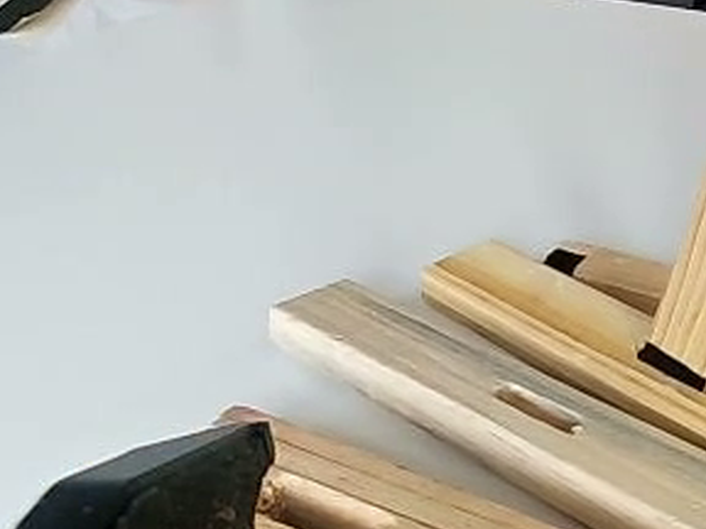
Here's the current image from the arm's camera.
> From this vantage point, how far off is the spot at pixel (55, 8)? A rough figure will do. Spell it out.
seventy centimetres
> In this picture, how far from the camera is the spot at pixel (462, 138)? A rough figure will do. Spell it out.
forty-four centimetres
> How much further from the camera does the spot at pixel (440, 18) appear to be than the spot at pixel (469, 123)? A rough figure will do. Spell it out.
seventeen centimetres
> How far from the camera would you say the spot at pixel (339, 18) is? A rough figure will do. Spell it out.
sixty-four centimetres
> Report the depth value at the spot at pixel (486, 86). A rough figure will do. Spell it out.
fifty centimetres
